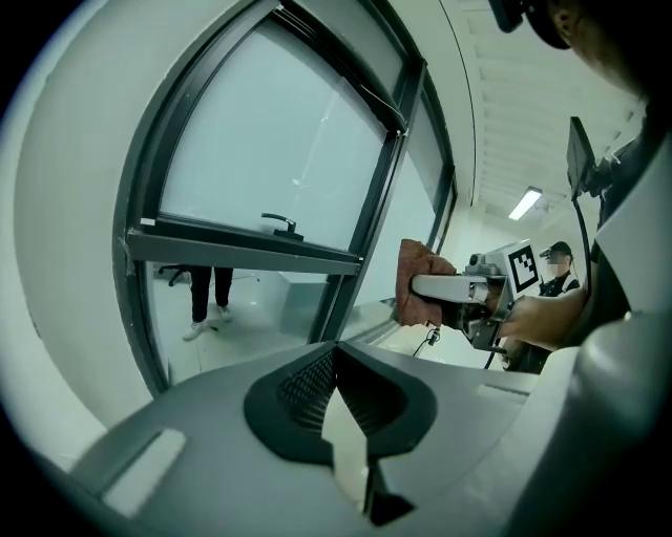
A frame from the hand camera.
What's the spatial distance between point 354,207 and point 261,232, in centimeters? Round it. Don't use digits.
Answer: forty-eight centimetres
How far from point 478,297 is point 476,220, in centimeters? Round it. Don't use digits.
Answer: three hundred seventy-two centimetres
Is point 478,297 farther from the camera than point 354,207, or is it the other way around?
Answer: point 354,207
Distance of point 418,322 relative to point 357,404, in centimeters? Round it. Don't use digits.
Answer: sixteen centimetres
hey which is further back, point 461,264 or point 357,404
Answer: point 461,264
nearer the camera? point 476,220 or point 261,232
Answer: point 261,232
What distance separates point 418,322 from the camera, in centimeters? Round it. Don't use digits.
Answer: twenty centimetres
